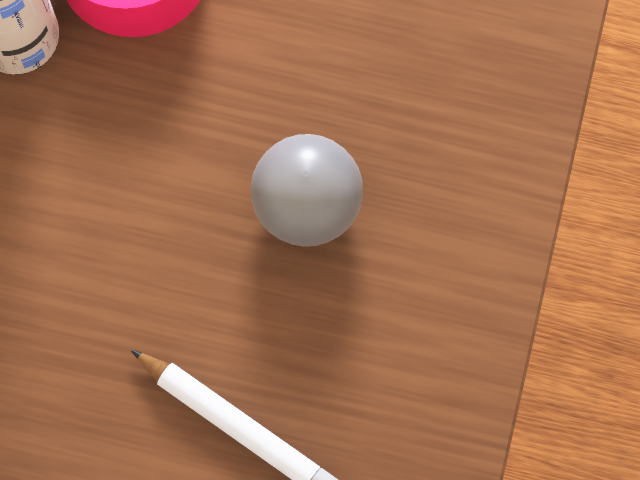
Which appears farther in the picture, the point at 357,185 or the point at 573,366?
the point at 573,366

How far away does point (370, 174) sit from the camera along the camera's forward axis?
1189 mm

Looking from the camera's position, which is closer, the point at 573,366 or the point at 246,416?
the point at 246,416

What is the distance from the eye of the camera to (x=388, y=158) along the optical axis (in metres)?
1.192

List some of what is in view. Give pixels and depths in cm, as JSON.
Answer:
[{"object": "ball", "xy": [306, 190], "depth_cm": 111.9}]

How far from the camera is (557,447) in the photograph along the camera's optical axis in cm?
207.0

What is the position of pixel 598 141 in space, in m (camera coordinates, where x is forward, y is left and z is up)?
(2.158, -0.309, 0.109)

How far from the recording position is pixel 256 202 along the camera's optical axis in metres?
1.138

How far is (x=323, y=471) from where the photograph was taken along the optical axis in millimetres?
1130

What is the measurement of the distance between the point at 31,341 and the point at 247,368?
0.131 meters

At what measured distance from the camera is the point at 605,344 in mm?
2098

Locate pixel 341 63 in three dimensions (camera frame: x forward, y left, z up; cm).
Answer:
(120.8, -1.3, 11.0)

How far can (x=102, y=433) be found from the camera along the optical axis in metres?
1.149

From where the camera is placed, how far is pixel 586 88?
120.3cm

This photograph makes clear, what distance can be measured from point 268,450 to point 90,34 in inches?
11.33

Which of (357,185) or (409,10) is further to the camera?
(409,10)

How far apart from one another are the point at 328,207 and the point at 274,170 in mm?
38

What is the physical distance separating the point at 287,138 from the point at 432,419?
0.614 ft
